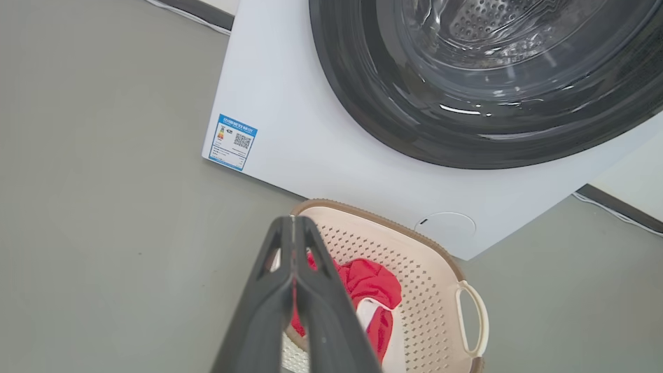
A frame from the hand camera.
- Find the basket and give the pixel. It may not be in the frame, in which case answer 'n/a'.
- [433, 299]
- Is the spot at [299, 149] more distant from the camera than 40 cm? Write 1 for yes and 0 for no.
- 1
